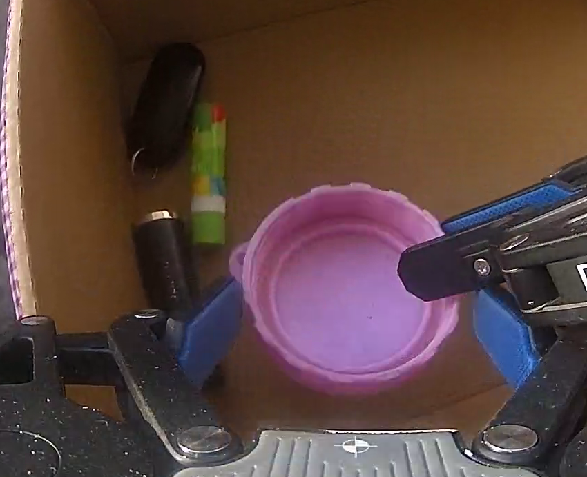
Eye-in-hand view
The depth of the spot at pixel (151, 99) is 9in.
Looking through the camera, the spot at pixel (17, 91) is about 5in away.
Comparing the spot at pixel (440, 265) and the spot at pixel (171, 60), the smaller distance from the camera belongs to the spot at pixel (440, 265).
